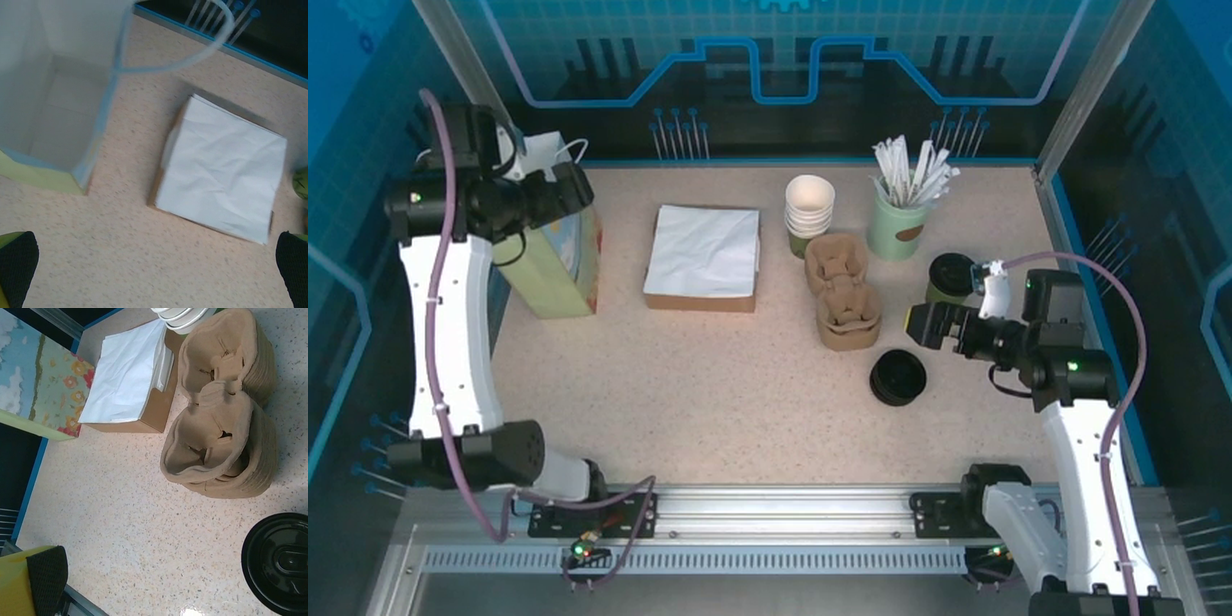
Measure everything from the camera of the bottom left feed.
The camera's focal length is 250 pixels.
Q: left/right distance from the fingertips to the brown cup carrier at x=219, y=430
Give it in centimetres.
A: Measured sideways from the fingers, the position of the brown cup carrier at x=219, y=430 is 4.1 cm right.
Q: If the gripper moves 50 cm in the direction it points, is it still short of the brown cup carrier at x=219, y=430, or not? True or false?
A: false
